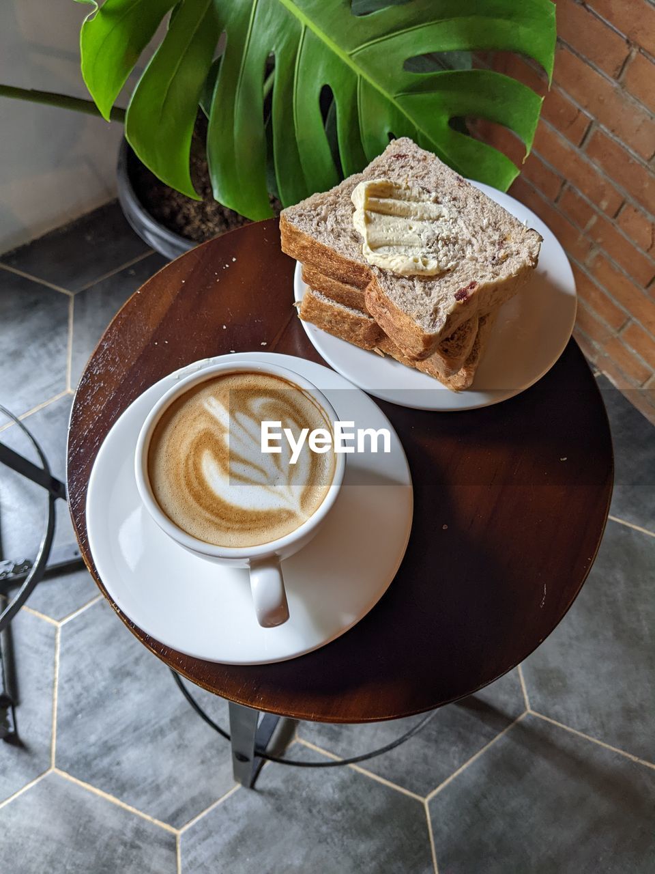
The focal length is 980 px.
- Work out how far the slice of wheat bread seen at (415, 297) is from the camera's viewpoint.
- 50 centimeters.
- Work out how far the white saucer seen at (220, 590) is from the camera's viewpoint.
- 45 centimeters.
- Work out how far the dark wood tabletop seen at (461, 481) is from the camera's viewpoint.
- 51 centimeters.
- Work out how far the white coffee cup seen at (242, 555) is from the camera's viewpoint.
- 42 centimeters.
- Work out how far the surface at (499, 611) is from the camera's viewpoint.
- 48 centimeters.
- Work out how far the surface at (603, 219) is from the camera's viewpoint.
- 75 centimeters.
